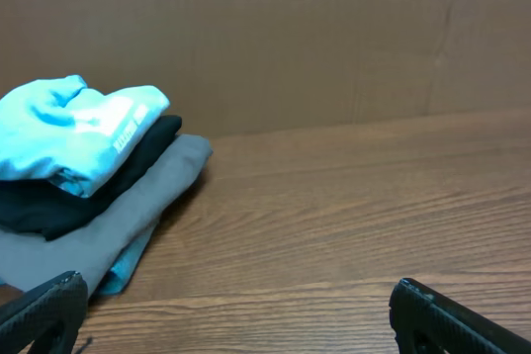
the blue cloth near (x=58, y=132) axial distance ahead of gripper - 239 millimeters
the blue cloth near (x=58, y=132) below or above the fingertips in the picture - above
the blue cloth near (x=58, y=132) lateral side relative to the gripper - left
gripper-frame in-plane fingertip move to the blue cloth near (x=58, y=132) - 185 millimeters to the left, then 30 millimeters down
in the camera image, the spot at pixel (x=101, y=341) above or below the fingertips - below
